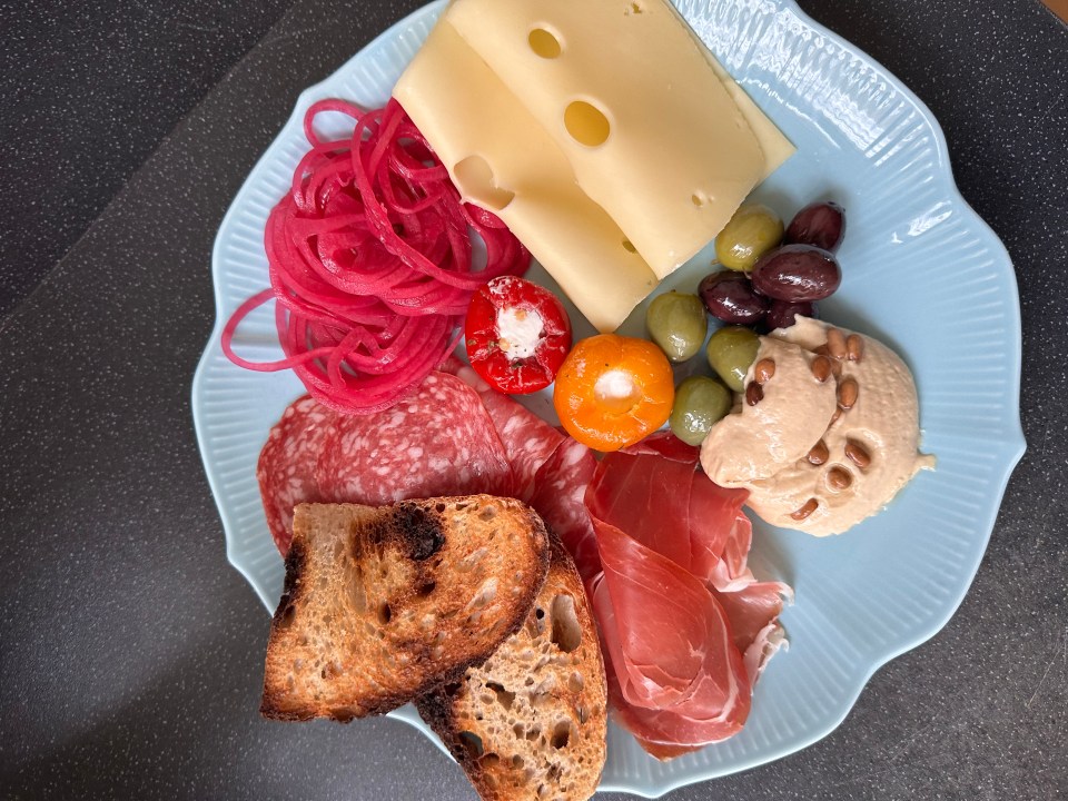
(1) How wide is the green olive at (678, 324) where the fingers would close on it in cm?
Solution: Roughly 1.9 centimeters.
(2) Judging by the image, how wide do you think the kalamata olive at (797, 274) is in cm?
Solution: 1.7 centimeters, roughly.
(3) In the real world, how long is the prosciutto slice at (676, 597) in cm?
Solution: Best guess, 10.2 centimeters.
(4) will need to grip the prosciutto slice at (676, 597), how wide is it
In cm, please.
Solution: Close to 6.2 centimeters.
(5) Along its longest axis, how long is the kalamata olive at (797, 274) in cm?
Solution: I make the kalamata olive at (797, 274) about 2.6 centimeters.
